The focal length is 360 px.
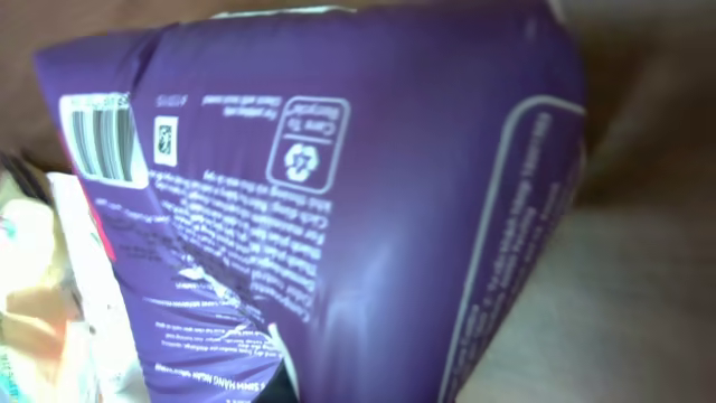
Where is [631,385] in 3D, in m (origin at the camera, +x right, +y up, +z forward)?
(0.080, -0.054, 0.104)

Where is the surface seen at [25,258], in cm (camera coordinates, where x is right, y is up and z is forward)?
(-20.9, -3.7, 22.8)

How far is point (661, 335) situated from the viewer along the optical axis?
96mm

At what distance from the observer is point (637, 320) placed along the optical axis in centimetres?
9.8

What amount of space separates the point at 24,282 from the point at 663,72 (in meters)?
0.340

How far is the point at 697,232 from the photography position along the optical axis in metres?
0.085

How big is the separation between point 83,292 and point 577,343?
0.251 meters

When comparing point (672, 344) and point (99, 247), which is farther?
point (99, 247)

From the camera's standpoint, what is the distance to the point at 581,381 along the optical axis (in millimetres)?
112

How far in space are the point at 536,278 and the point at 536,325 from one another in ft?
0.055

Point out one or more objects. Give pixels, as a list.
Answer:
- barcode [101,141]

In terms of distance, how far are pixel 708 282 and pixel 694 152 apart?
0.107 ft

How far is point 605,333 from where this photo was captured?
10.3cm

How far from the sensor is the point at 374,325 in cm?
6.1

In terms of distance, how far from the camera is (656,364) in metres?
0.099

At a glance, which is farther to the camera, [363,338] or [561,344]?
[561,344]

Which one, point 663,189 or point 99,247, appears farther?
point 99,247

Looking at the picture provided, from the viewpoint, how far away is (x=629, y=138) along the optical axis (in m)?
0.086
